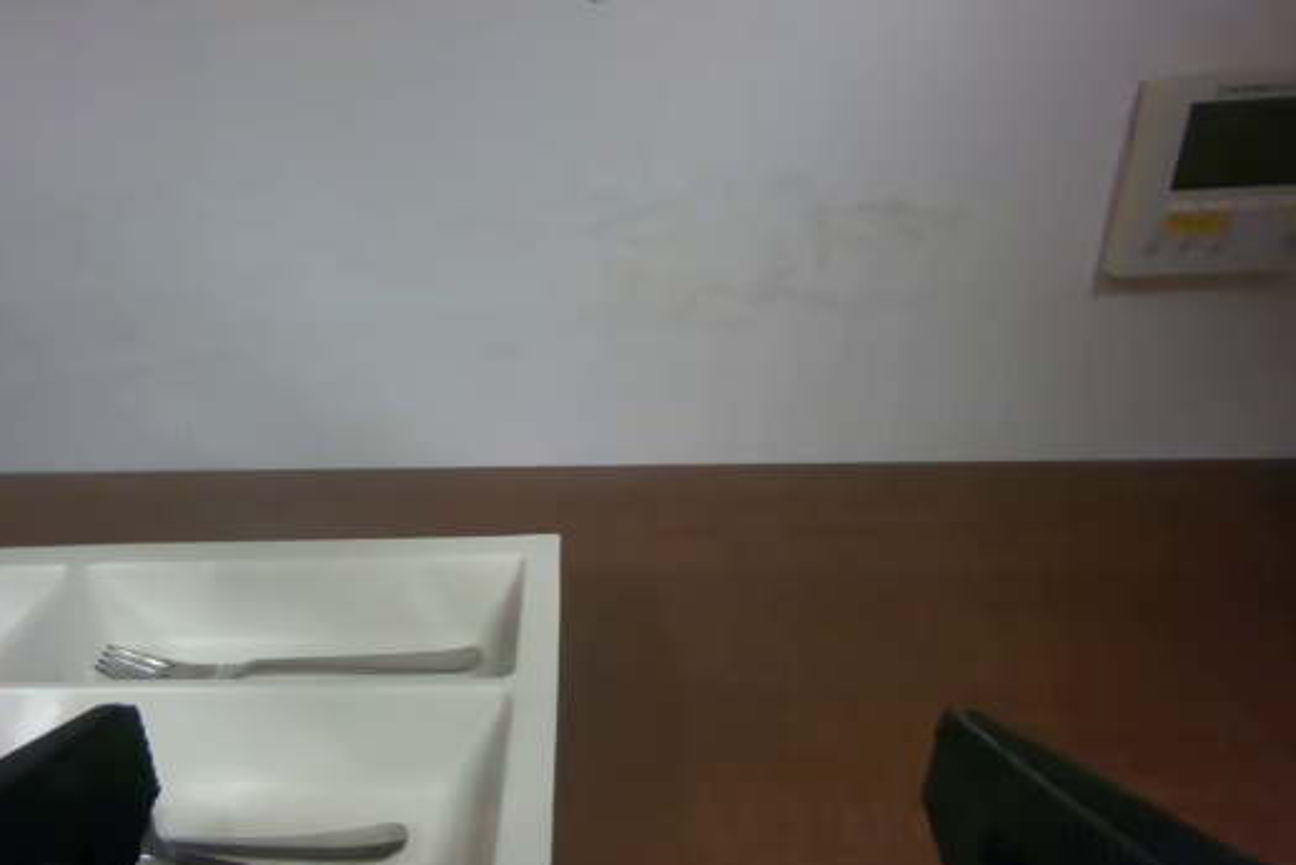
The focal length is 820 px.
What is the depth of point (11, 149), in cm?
58.1
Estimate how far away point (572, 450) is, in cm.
63.5
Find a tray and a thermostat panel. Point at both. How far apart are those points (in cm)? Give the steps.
Tray: at (542, 638), depth ≈ 35.6 cm
Thermostat panel: at (1219, 171), depth ≈ 50.3 cm
Gap in the image plane ≈ 49.7 cm
Depth gap = 50.3 − 35.6 = 14.7 cm
Total distance = √(gap in the image plane² + depth gap²) = √(49.7² + 14.7²) = 51.8 cm
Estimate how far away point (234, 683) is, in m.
0.343
